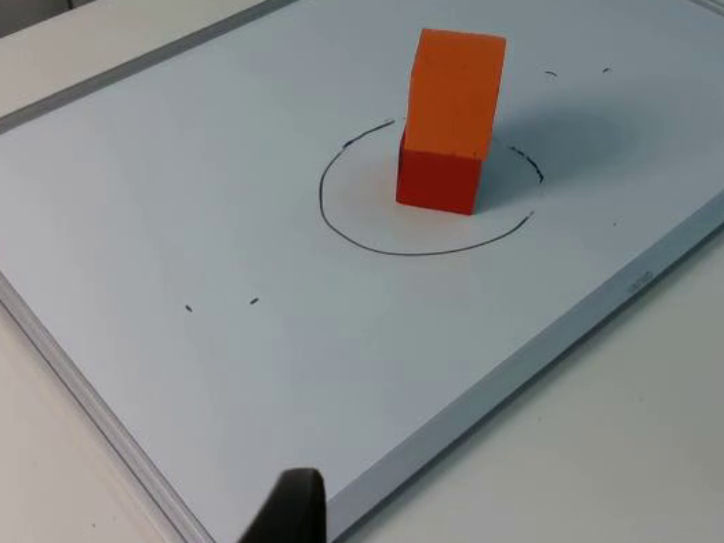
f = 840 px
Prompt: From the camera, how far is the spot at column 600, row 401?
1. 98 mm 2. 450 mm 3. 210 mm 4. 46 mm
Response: 2

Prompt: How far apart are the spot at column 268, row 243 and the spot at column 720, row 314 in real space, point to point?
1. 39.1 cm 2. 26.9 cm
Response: 2

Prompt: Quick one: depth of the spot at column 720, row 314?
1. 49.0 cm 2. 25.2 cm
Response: 1

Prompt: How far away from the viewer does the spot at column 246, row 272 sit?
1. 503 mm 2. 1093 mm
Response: 1

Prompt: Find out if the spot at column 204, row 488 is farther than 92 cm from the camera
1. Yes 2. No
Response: 2

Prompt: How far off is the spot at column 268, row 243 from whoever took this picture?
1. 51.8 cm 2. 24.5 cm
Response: 1

